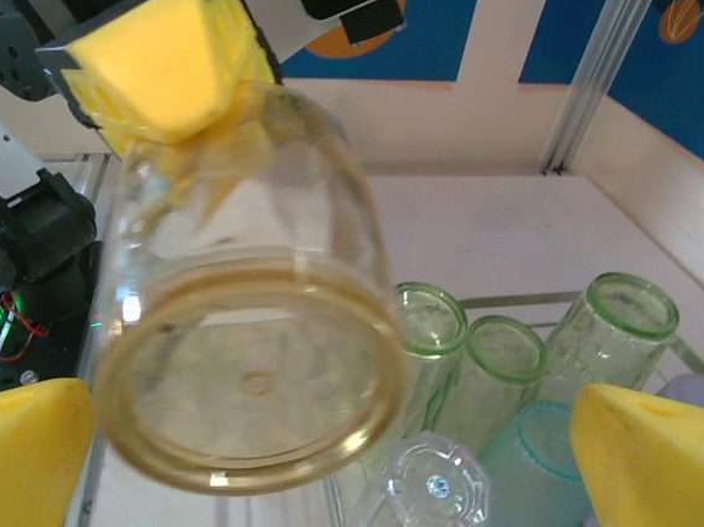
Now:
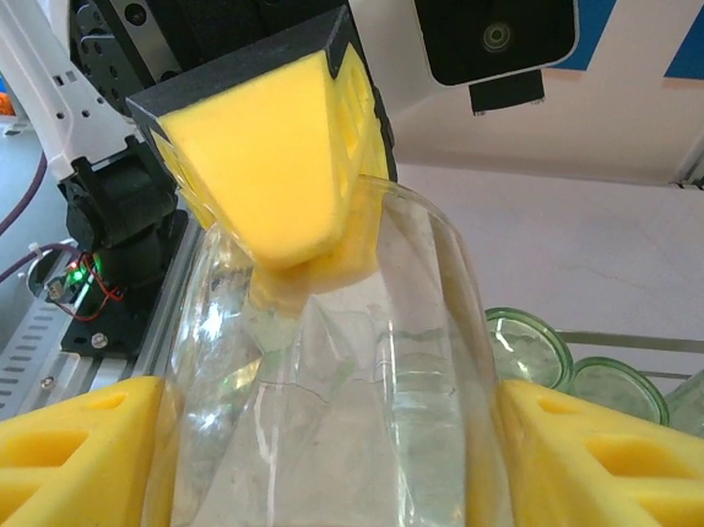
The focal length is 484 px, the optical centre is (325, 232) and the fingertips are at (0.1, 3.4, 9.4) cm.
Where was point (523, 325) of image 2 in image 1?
[425, 295]
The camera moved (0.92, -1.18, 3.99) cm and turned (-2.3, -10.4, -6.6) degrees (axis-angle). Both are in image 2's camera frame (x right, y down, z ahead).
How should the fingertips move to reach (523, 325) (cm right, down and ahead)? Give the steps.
In image 1: (425, 295)
Lens distortion: small
Without the rotation = (425, 295) rotated by (2.3, 10.4, 6.6) degrees = (513, 295)
Parallax in y = 295 − 325 = -30 px
Pixels from centre = 295 − 232 = 63 px
Depth = (focal length × move down − pixels from centre × move ahead) / parallax = (484 × (-1.18) − 63 × 3.99) / (-30) = (-571.12 − 251.37) / (-30) = -822.49 / (-30) = 27.4 cm
Right of the camera = (x − centre x) × depth / focal length = (523 − 325) × 27.4 / 484 = 11.2 cm
Down from the camera = (y − centre y) × depth / focal length = (325 − 232) × 27.4 / 484 = 5.3 cm
From the fingertips = (right, down, depth) − fingertips = (11.2, 5.3, 27.4) − (0.1, 3.4, 9.4) = (11.1, 1.9, 18.0) cm
Would closing now pinch that exact spot? no
